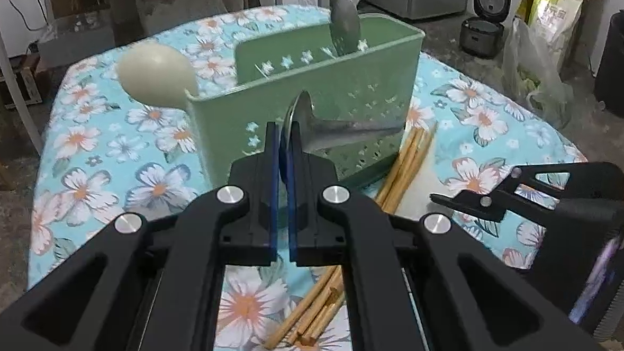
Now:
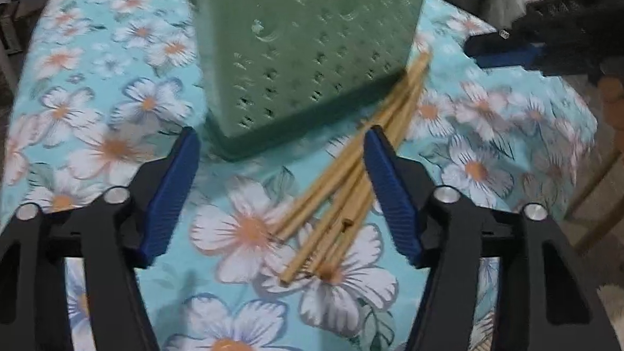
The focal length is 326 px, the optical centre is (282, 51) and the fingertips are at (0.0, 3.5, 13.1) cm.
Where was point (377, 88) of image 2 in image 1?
[376, 170]
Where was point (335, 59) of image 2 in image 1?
[322, 158]
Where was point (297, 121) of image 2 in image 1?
[290, 212]
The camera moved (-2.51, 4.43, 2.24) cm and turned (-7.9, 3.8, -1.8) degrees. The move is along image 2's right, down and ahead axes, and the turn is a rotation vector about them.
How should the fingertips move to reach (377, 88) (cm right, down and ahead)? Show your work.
Same point in image 1: (376, 170)
Lens distortion: too large to triangulate
Depth ≈ 27.6 cm
Right of the camera ≈ 8.3 cm
Down from the camera ≈ 3.2 cm
From the fingertips = (right, down, depth) - fingertips = (8.3, 3.2, 27.6) - (0.0, 3.5, 13.1) = (8.3, -0.3, 14.5) cm
Would closing now pinch that exact spot? no
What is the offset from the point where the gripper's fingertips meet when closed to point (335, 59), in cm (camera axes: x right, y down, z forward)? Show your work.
Same point in image 1: (322, 158)
Lens distortion: too large to triangulate
Depth ≈ 23.0 cm
Right of the camera = (x - centre x) * depth / focal length = (335 - 282) * 23.0 / 326 = 3.7 cm
Down from the camera = (y - centre y) * depth / focal length = (59 - 51) * 23.0 / 326 = 0.6 cm
From the fingertips = (right, down, depth) - fingertips = (3.7, 0.6, 23.0) - (0.0, 3.5, 13.1) = (3.7, -2.9, 9.9) cm
Would closing now pinch that exact spot? no
